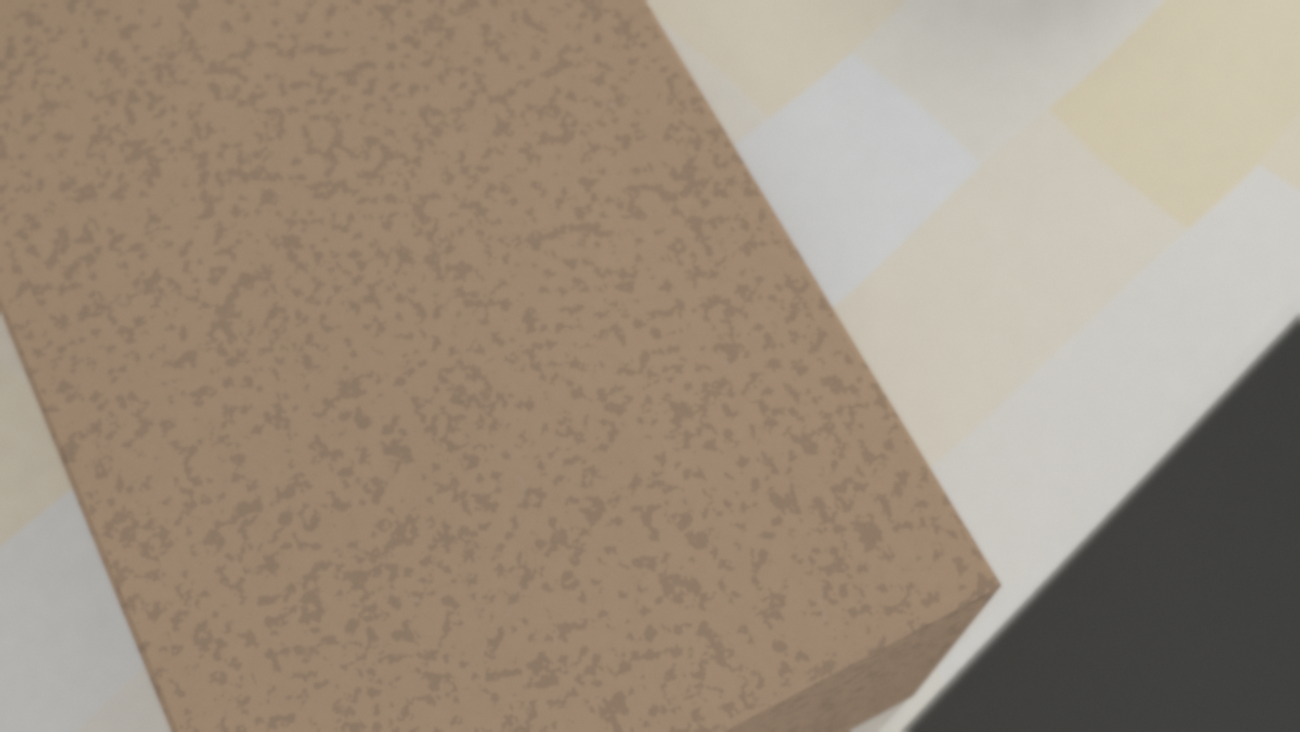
distance the surface at (109, 42) and the surface at (993, 15)
In m, please. Tell me briefly.
The distance is about 0.147 m.
I want to know how far the surface at (993, 15) is from the camera. In m, please. Tell me briefly.
The camera is 0.280 m from the surface at (993, 15).
If I'm looking through this camera, how far away is the surface at (109, 42)? In m, please. Tell me briefly.
It's roughly 0.202 m from the lens.
How much extra depth does the surface at (94, 550) have over the surface at (169, 542)? In m, please. Tell me briefly.
0.066 m.
What's the distance to the surface at (695, 636) from the camera position? In m, please. Tell me briefly.
0.176 m or so.
